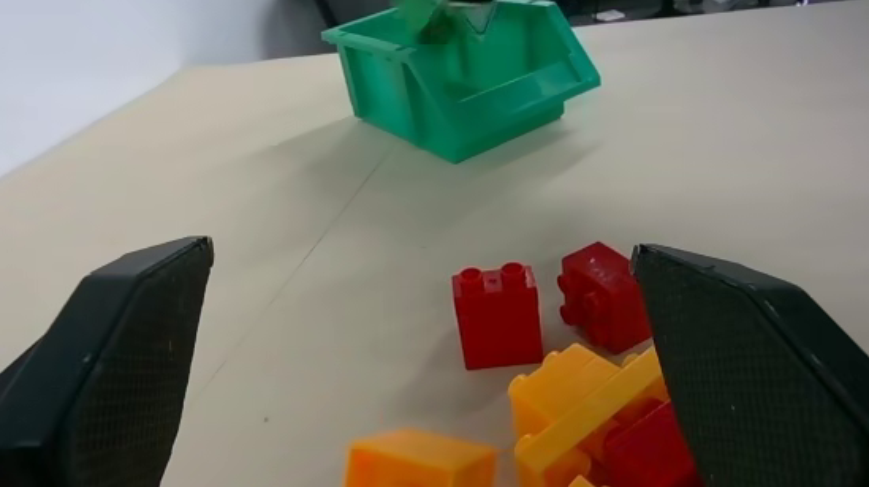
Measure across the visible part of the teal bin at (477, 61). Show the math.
Actual size: about 19.4 cm
Opposite edges: (353, 111), (568, 25)
Size in pixels = sqrt((568 - 353)^2 + (111 - 25)^2) = 232 px
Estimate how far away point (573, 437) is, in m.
0.182
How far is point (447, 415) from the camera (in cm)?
25.0
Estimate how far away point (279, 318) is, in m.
0.326
